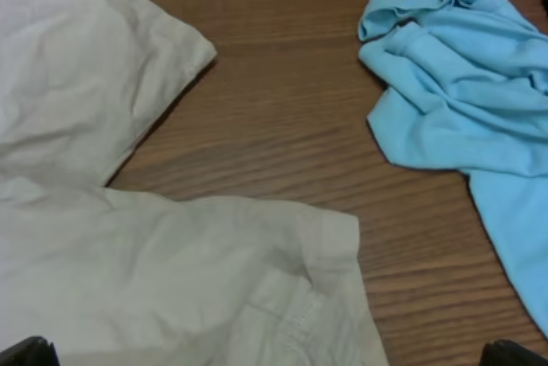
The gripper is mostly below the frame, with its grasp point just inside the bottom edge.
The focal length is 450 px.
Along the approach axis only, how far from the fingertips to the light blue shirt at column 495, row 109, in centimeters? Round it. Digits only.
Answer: 28
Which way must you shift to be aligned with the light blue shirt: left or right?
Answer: right
